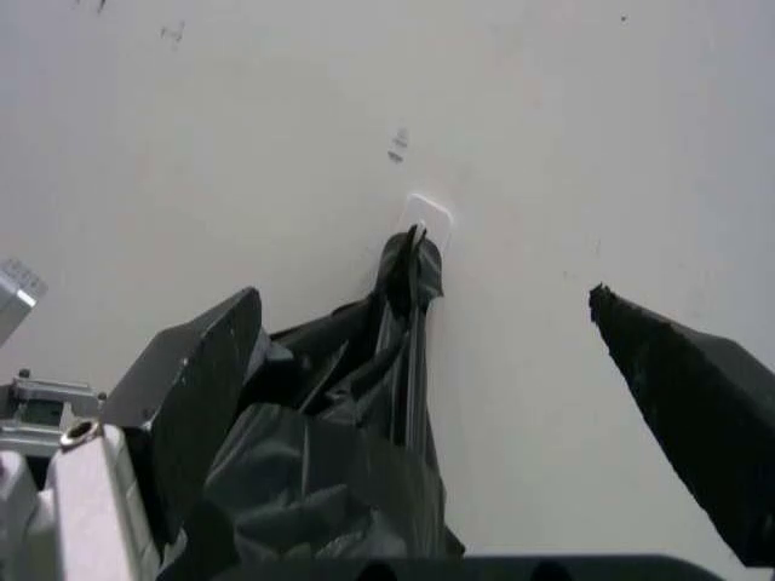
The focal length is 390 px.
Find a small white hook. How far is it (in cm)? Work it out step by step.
Position in the image: (430, 220)
Edges: (403, 211), (449, 234)
Size in the image = √((449 − 403)² + (234 − 211)²) = 51 px
Actual size ≈ 5.1 cm
Distance from the camera = focal length × actual size / size in the image = 390 × 5.1 / 51 = 39.0 cm
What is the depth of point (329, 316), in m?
0.385
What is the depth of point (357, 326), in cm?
37.1
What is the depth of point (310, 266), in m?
0.407
